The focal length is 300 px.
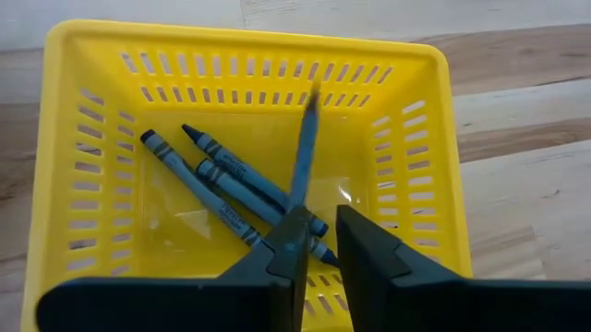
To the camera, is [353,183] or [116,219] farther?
[353,183]

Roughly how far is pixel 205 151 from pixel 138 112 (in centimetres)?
3.9

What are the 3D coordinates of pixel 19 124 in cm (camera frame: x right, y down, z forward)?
(-13.7, -2.2, 14.6)

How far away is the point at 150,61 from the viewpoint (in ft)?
0.422

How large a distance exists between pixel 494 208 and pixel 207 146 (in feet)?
0.591

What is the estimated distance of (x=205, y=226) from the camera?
154 millimetres

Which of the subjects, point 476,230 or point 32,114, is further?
point 476,230

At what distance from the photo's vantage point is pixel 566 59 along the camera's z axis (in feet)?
0.715

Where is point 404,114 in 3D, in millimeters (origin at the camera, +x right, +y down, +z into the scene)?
(52, -26, 146)

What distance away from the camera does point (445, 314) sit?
4.2 centimetres

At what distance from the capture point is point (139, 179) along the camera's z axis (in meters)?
0.150

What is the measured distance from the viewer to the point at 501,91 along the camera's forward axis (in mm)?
203

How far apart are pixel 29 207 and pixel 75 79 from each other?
77 mm

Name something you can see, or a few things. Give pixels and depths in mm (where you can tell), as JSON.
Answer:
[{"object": "blue crayon", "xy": [307, 147]}, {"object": "yellow basket", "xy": [231, 120], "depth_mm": 164}]

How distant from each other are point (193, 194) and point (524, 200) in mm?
208

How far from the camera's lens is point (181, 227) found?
0.498ft

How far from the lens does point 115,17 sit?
16.2 centimetres

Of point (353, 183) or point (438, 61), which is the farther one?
point (353, 183)
